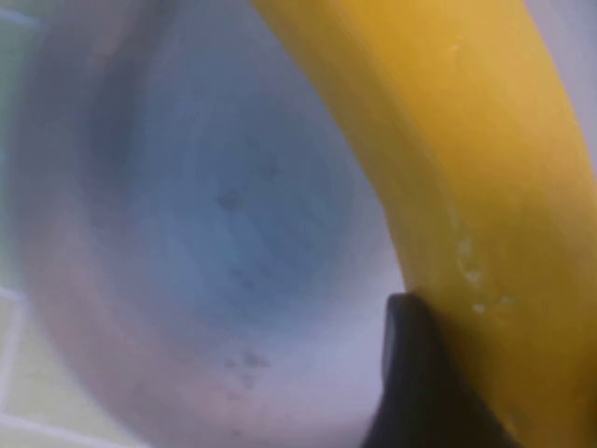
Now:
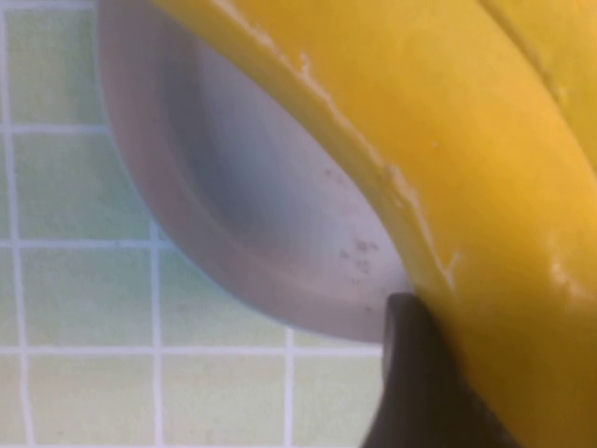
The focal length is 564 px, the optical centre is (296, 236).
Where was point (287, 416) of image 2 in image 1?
out of view
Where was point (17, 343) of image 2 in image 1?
out of view
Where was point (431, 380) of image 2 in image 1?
on the gripper
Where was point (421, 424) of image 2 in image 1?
on the gripper
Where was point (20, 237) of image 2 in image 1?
out of view
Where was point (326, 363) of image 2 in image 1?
out of view
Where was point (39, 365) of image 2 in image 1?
out of view
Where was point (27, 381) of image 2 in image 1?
out of view
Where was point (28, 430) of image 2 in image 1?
out of view
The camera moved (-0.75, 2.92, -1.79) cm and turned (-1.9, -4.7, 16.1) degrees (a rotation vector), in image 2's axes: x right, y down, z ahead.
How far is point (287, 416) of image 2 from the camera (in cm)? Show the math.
In image 1: out of view, so can't triangulate
Estimated depth ≈ 22.2 cm
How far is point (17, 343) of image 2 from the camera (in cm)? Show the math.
In image 1: out of view, so can't triangulate
Estimated depth ≈ 21.7 cm
